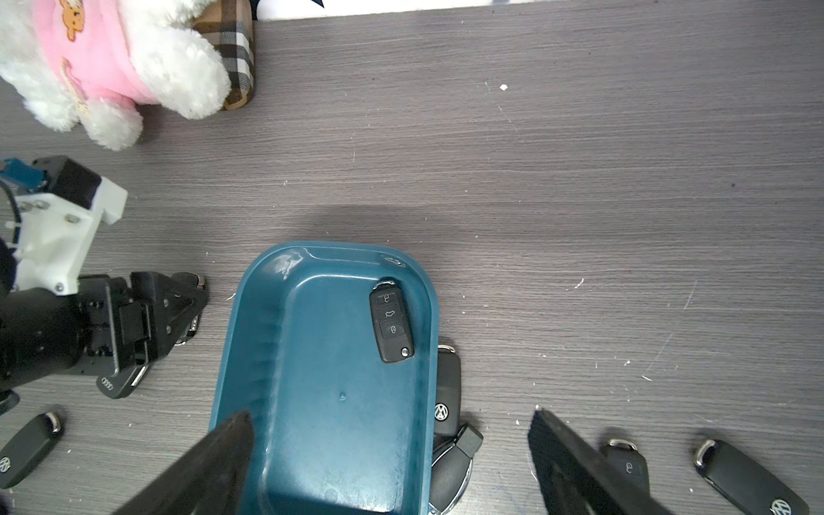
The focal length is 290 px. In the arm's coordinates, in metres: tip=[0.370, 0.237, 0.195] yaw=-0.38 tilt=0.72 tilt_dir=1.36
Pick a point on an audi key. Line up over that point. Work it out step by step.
Audi key: pixel (118, 386)
Going straight down, the gripper lands at: (426, 377)
Gap right in the picture ≈ -0.308 m
Gap up in the picture ≈ -0.020 m
Picture right, in the arm's axes = (cos(yaw), sin(yaw)) = (cos(-0.38), sin(-0.38)) = (0.929, -0.371)
Picture up, in the arm's axes = (-sin(yaw), cos(yaw)) = (0.371, 0.929)
Move = gap right × picture right + gap up × picture up = -0.308 × (0.929, -0.371) + (-0.020) × (0.371, 0.929) = (-0.294, 0.096) m
Goal = tip + move = (0.370, 0.237) + (-0.294, 0.096) = (0.076, 0.333) m
Length of the move = √((-0.294)² + 0.096²) = 0.309 m
Already lined up (within 0.02 m)? 0.309 ≥ 0.02, so no
